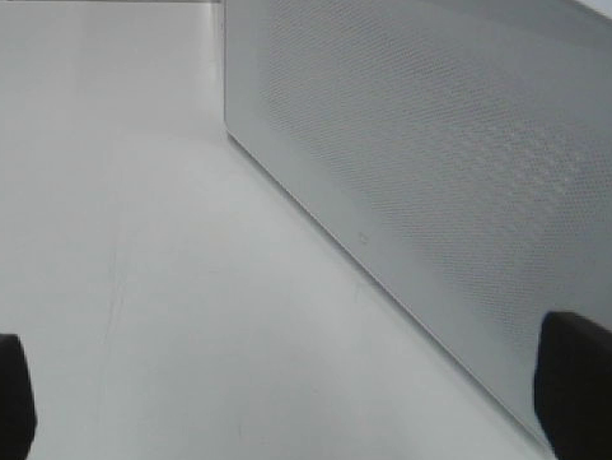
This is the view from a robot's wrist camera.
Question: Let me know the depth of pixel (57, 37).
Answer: 62.5 centimeters

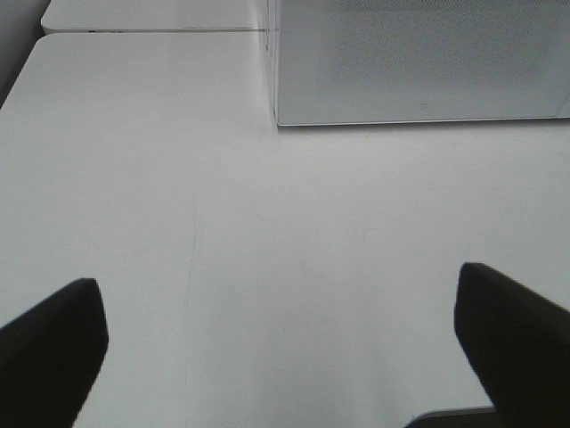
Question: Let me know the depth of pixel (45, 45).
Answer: 65.6 centimeters

